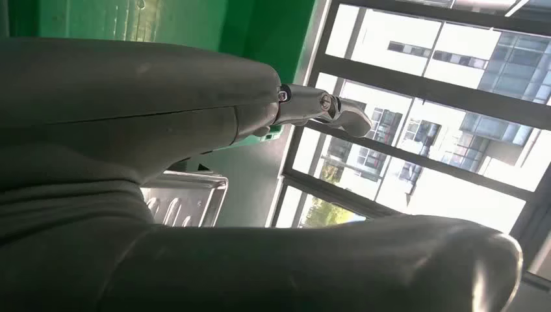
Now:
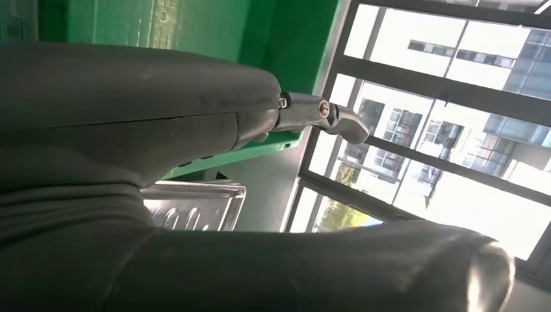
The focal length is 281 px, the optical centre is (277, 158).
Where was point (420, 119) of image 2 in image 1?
[400, 118]
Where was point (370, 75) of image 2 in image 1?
[351, 74]
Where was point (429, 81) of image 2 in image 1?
[407, 80]
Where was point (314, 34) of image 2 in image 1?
[294, 28]
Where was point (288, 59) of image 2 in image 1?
[268, 52]
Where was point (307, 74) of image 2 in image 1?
[287, 67]
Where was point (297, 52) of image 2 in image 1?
[277, 46]
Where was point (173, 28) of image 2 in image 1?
[151, 17]
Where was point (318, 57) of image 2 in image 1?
[297, 50]
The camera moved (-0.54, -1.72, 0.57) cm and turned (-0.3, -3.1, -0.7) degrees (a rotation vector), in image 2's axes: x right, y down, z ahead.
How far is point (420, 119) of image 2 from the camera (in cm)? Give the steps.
In image 1: (400, 118)
Lens distortion: small
With the camera's turn undone = (400, 118) rotated by (0.3, 3.1, 0.7) degrees = (419, 117)
Disparity in y = 117 - 119 = -2 px, too small to triangulate
Depth ≈ 206.2 cm
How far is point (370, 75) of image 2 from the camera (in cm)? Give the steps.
In image 1: (351, 74)
Lens distortion: small
With the camera's turn undone = (351, 74) rotated by (0.3, 3.1, 0.7) degrees = (369, 72)
Disparity in y = 72 - 75 = -3 px, too small to triangulate
Depth ≈ 215.9 cm
